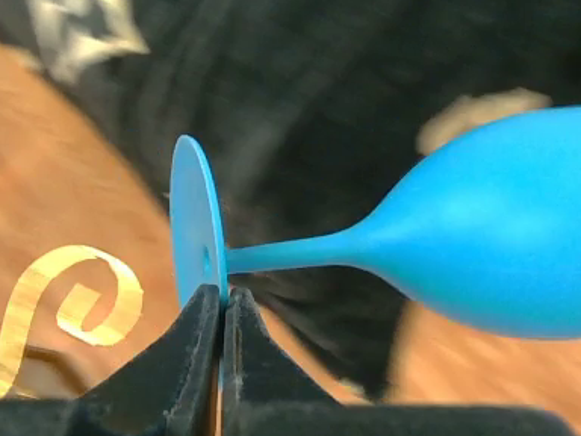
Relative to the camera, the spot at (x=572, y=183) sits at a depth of 170 mm.
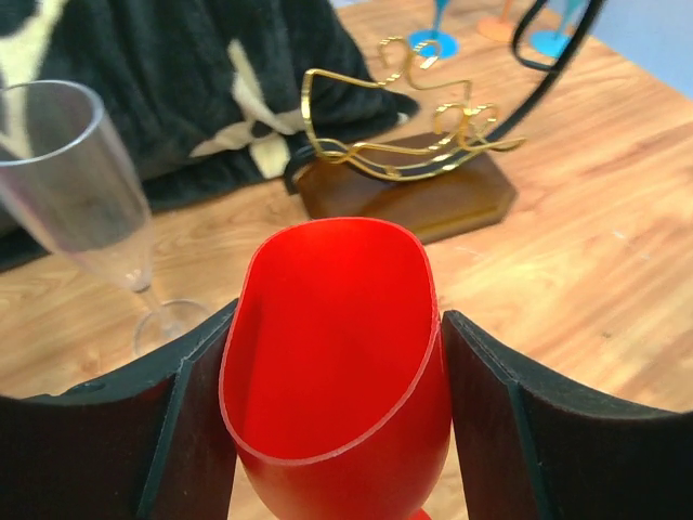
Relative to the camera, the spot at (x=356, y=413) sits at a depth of 171 mm.
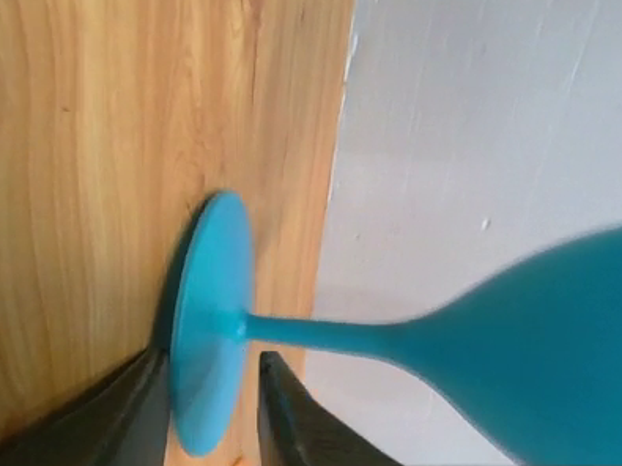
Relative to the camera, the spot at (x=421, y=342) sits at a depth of 177 mm.
